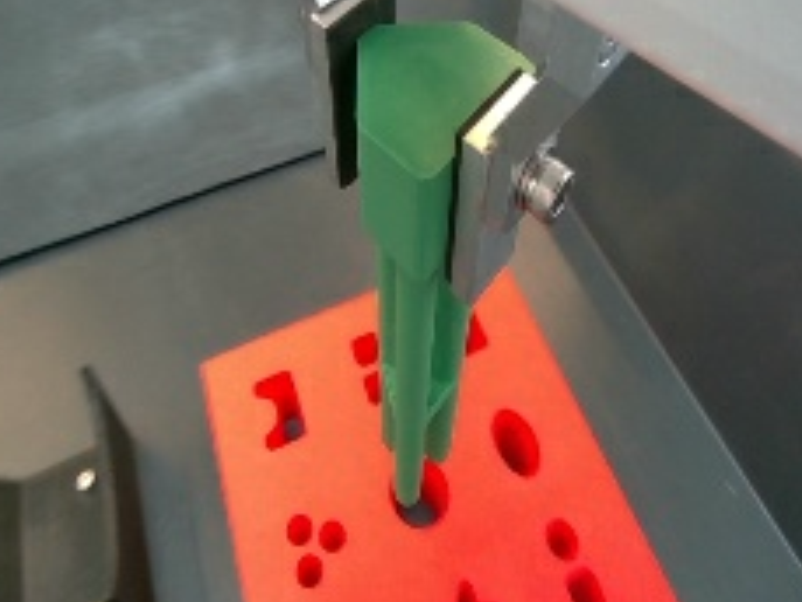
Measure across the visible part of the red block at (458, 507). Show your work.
Physical size ≈ 22.7 cm
Edge pixels: (245, 599), (596, 449)
Apparent size = √((596 - 245)² + (599 - 449)²) = 382 px
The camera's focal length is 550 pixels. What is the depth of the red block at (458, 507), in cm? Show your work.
Depth = focal length · physical size / apparent size = 550 · 22.7 / 382 = 32.7 cm
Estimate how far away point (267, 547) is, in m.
0.322
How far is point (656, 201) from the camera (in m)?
0.418
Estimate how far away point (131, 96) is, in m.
0.494
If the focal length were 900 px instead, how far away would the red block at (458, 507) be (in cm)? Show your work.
Depth = focal length · physical size / apparent size = 900 · 22.7 / 382 = 53.5 cm
